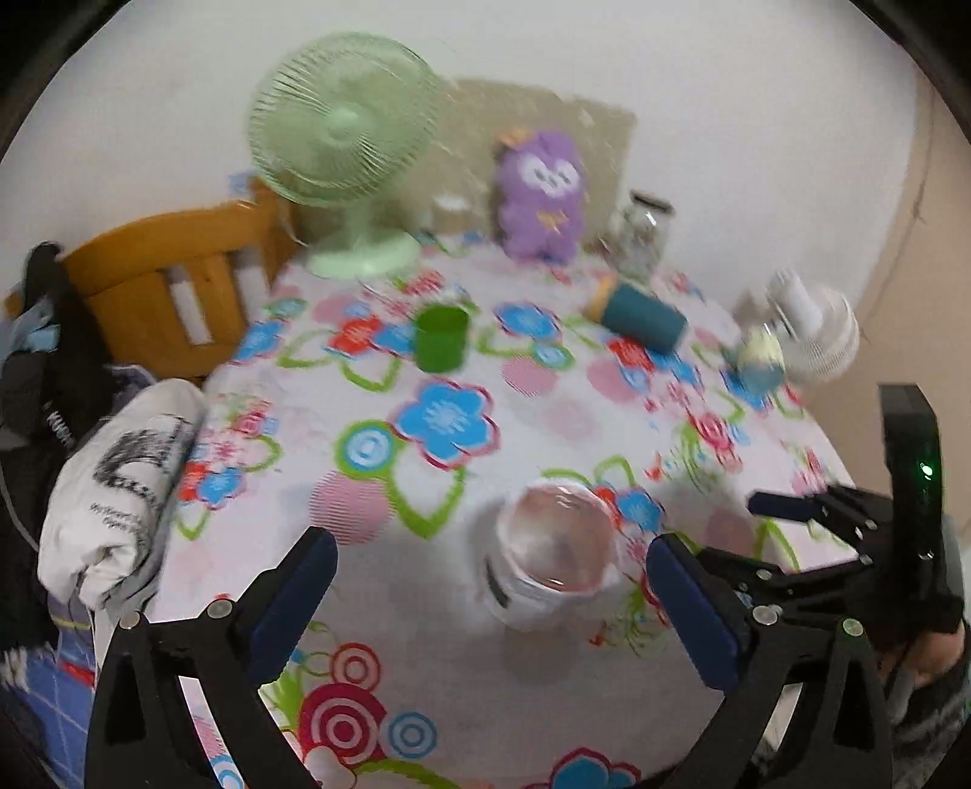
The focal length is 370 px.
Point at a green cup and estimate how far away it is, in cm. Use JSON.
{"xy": [446, 343], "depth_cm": 30.8}
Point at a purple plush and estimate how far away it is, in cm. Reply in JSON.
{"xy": [541, 182], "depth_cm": 46.3}
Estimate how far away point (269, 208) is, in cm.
43.3
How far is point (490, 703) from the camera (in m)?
0.162
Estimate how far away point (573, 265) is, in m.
0.543
